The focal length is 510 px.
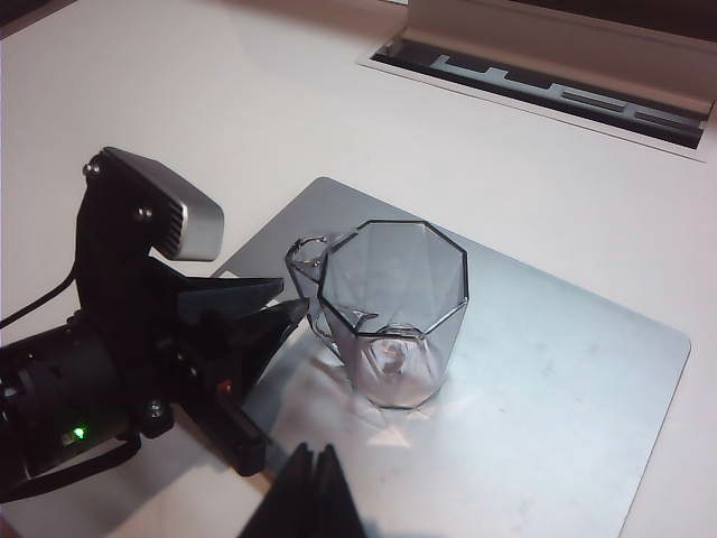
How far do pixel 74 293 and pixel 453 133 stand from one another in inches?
15.25

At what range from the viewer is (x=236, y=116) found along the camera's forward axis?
580 millimetres

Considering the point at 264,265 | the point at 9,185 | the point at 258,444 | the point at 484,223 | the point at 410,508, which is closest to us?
the point at 258,444

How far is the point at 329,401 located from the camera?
0.34 meters

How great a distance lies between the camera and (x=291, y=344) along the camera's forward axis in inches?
14.33

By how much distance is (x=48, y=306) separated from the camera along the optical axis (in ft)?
1.40

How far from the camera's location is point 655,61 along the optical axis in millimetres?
539

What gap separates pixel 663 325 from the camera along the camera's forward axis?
1.156ft

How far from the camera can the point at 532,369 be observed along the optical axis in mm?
339

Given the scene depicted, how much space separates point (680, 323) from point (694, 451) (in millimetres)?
96

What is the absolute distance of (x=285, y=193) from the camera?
0.49 meters

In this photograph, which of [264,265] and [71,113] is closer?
[264,265]

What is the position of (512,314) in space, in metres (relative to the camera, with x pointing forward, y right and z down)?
(0.366, 0.106, 0.034)

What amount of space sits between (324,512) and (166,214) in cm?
14.6

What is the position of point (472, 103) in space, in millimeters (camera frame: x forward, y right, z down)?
(561, 118, -180)

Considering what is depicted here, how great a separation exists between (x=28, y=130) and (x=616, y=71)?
2.205 ft

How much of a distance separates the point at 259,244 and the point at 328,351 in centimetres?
12.1

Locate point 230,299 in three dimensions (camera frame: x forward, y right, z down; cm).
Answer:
(29.7, -7.8, 1.9)

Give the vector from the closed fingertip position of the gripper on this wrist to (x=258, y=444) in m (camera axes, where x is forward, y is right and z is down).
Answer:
(0.129, -0.038, 0.041)

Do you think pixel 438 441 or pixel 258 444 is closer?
pixel 258 444

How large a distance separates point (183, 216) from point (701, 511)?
327 millimetres

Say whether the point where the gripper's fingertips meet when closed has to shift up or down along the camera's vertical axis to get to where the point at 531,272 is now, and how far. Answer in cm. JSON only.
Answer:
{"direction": "up", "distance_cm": 3.3}

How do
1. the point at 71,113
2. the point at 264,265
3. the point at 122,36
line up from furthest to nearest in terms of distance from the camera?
the point at 122,36 → the point at 71,113 → the point at 264,265

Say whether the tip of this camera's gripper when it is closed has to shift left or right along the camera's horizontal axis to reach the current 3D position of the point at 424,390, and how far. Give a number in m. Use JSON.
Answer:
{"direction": "right", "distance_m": 0.045}

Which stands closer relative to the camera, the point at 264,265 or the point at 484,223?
the point at 264,265

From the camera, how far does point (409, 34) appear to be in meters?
0.67

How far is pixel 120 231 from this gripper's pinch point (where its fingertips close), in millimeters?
150
